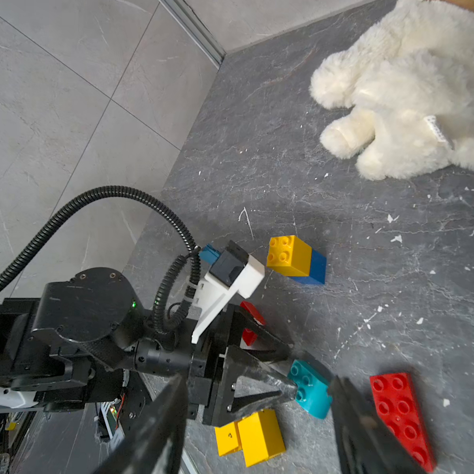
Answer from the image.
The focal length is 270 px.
the blue brick seen at column 312, row 397 forward offset from the jaw tips along the gripper's axis ... 10.8cm
lateral gap from the jaws to the red lego brick seen at column 393, row 394 ... Right: 11.1cm
TCP to the yellow brick seen at column 288, row 259 along tool axis ... 16.9cm
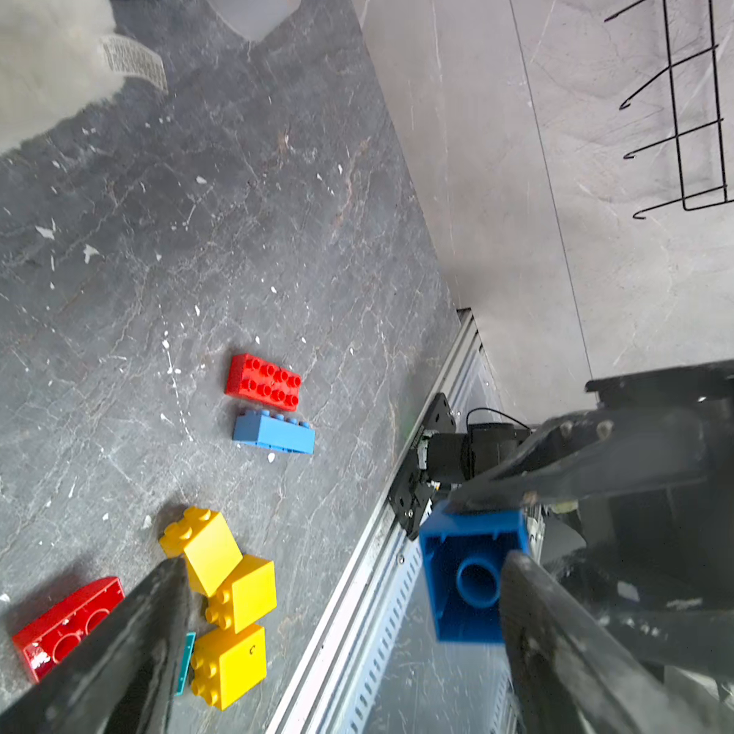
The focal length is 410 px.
the blue brick seen at column 465, row 544 forward offset from the jaw tips along the gripper's axis ... 3.2cm
lateral gap from the jaws to the blue brick seen at column 465, row 544 ... Right: 4.0cm
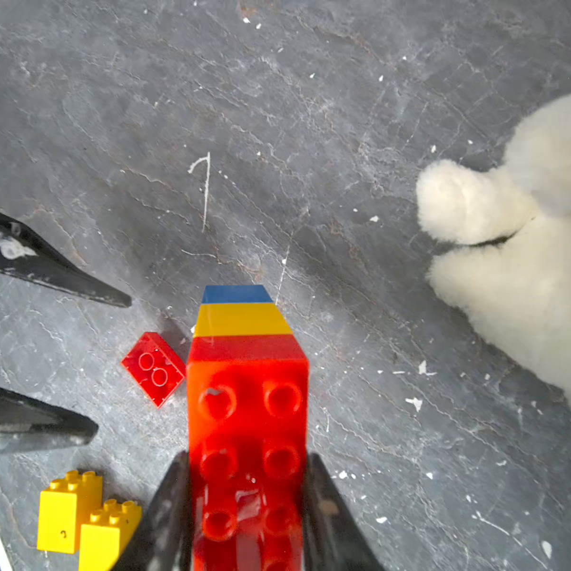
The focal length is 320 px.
the yellow brick seen at column 71, row 498 forward offset from the jaw tips along the gripper's axis ... 8.5cm
lateral gap from the jaws to the yellow brick seen at column 71, row 498 ... Left: 13.7cm
